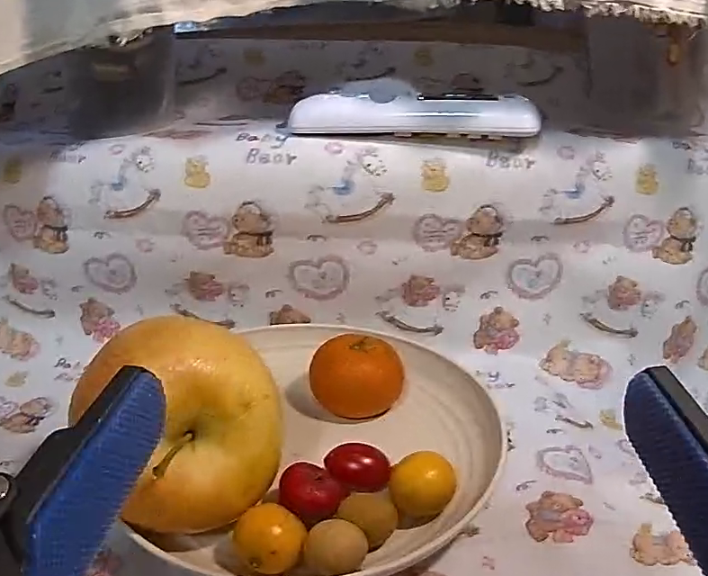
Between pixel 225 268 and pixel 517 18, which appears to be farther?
pixel 517 18

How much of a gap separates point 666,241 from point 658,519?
0.577 ft

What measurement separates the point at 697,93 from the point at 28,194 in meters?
0.437

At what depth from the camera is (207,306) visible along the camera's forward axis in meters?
0.343

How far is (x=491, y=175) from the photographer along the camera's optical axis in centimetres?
29.2

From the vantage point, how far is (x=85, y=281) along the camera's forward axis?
0.327 metres

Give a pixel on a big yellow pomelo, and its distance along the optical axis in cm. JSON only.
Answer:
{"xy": [209, 430], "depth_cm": 19.2}

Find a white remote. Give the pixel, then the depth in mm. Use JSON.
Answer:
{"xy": [415, 115], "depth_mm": 282}

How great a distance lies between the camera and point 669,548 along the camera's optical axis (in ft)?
0.656

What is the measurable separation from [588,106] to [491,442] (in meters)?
0.231

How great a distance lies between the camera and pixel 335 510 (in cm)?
21.1

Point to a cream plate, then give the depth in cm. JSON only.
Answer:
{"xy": [469, 412], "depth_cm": 27.7}

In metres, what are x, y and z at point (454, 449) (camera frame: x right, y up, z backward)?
(0.048, -0.081, -0.262)

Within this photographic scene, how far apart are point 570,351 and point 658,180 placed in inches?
4.94

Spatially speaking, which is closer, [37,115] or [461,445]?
[461,445]

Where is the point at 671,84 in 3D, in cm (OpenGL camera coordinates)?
(19.8, 12.2, -28.5)

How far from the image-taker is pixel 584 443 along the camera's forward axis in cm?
27.9

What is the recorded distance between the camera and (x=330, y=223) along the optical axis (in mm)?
307

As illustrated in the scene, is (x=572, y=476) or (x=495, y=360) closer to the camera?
(x=572, y=476)

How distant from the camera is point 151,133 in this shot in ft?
1.058
